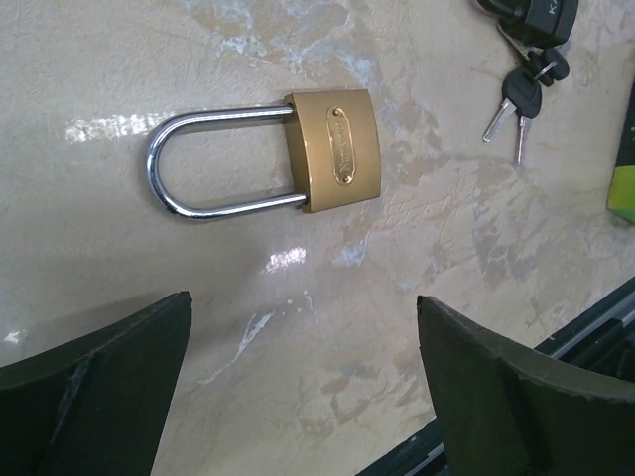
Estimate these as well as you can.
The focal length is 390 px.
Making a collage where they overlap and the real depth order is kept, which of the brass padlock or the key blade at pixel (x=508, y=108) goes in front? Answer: the brass padlock
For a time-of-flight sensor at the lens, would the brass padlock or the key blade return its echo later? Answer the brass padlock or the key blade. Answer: the key blade
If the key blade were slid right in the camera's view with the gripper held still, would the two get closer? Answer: no
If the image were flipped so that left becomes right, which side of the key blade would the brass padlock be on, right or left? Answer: right
